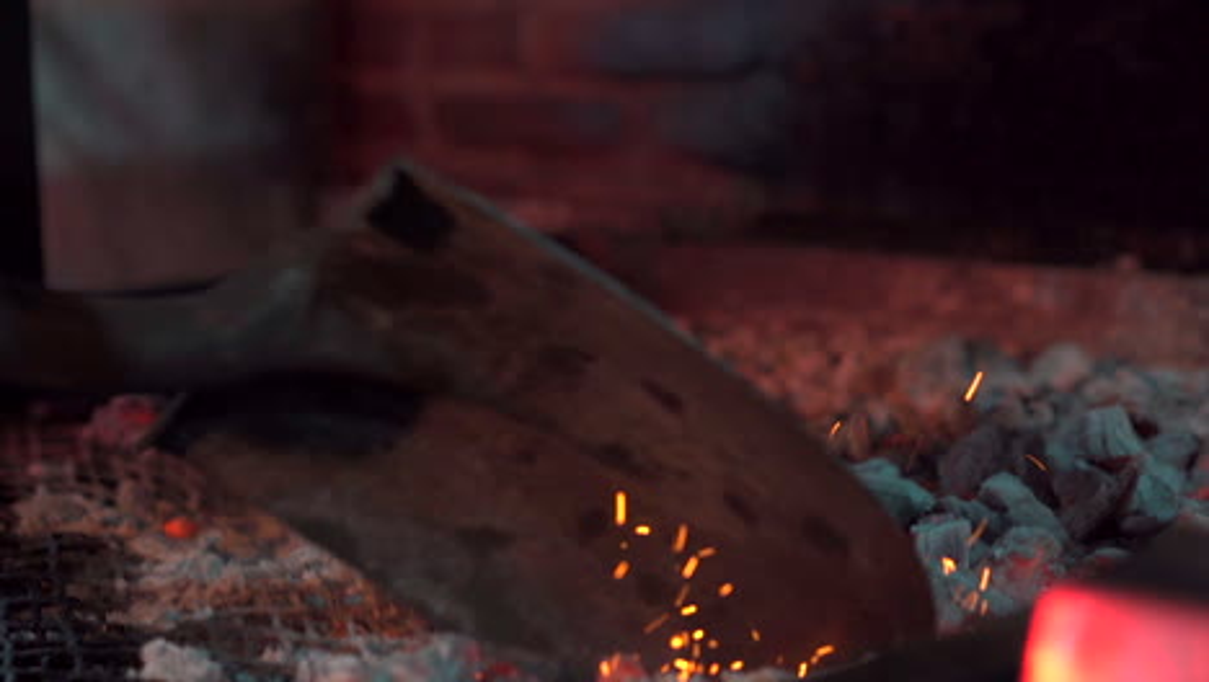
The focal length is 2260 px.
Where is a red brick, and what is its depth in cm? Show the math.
Location: (530, 122)
Opposite edges: (437, 117), (623, 125)
Apparent size = √((623 - 437)² + (125 - 117)²) = 186 px
Actual size ≈ 18.9 cm
Depth = focal length · actual size / apparent size = 2260 · 18.9 / 186 = 229.6 cm
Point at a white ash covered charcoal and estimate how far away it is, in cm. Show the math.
Location: (985, 458)
Opposite edges: (941, 479), (1034, 435)
Apparent size = √((1034 - 941)² + (479 - 435)²) = 103 px
Actual size ≈ 6.4 cm
Depth = focal length · actual size / apparent size = 2260 · 6.4 / 103 = 140.4 cm
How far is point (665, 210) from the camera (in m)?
2.205
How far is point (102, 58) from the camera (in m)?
2.053
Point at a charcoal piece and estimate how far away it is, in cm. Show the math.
Location: (1019, 505)
Opposite edges: (982, 484), (1065, 536)
Apparent size = √((1065 - 982)² + (536 - 484)²) = 98 px
Actual size ≈ 5.7 cm
Depth = focal length · actual size / apparent size = 2260 · 5.7 / 98 = 131.4 cm
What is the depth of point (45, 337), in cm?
130.3
